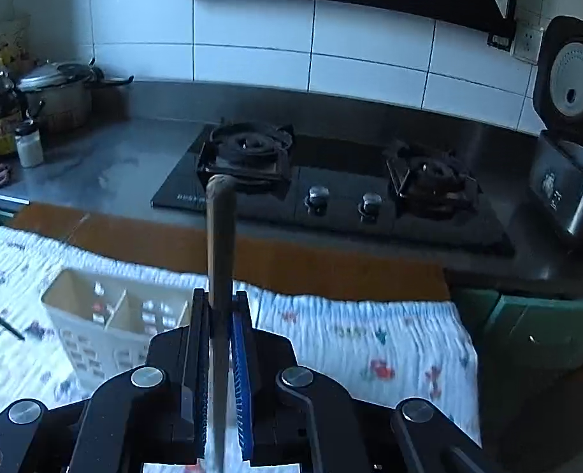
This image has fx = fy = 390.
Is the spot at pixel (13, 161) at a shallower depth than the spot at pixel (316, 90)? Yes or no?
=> yes
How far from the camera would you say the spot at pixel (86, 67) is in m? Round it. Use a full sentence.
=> From the lens, the spot at pixel (86, 67) is about 0.85 meters away.
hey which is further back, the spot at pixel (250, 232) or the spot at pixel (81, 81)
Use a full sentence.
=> Of the pair the spot at pixel (250, 232) and the spot at pixel (81, 81), the one farther out is the spot at pixel (81, 81).
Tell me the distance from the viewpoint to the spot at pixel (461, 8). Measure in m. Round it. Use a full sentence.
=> The spot at pixel (461, 8) has a depth from the camera of 0.81 meters.
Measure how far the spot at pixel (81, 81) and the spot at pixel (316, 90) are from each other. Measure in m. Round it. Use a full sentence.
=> The spot at pixel (81, 81) and the spot at pixel (316, 90) are 0.66 meters apart.
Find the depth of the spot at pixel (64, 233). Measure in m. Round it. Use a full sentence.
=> The camera is separated from the spot at pixel (64, 233) by 0.60 meters.
